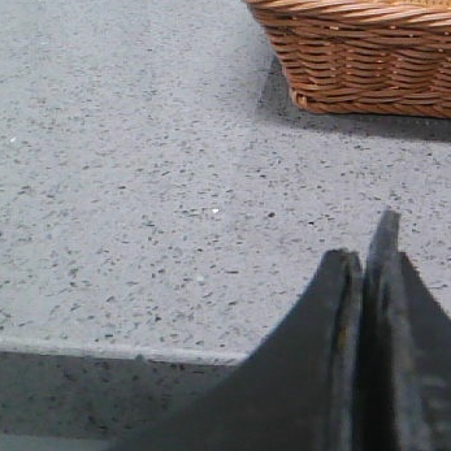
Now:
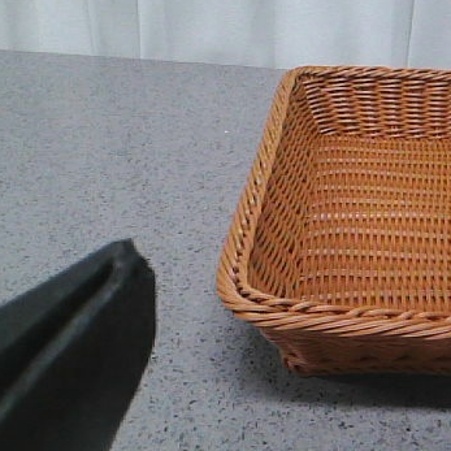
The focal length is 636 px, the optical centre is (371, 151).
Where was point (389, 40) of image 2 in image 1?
out of view
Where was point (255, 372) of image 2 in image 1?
[263, 108]
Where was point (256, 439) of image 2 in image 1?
[266, 150]
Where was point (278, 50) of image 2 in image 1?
out of view
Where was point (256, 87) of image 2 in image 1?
out of view
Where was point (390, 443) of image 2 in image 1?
[410, 162]
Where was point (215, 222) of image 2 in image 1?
[216, 11]
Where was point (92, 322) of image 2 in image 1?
on the gripper
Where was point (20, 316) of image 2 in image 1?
on the gripper
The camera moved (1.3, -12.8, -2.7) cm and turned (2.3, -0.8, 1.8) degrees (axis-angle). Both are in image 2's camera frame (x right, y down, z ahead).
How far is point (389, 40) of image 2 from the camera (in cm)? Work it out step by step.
In image 1: out of view, so can't triangulate
Depth by eye ~ 76.2 cm
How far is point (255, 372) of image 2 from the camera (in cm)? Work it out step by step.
In image 1: (263, 108)
Lens distortion: small
With the camera's turn undone = (263, 108) rotated by (-2.3, 0.8, -1.8) degrees = (271, 137)
Disparity in y = 137 - 372 = -235 px
Pixels from centre = 137 - 151 = -14 px
Depth = (focal length * move down - pixels from centre * move ahead) / disparity = (636 * (-12.8) - (-14) * (-2.7)) / (-235) = (-8140.8 - 37.8) / (-235) = -8178.6 / (-235) = 34.8 cm
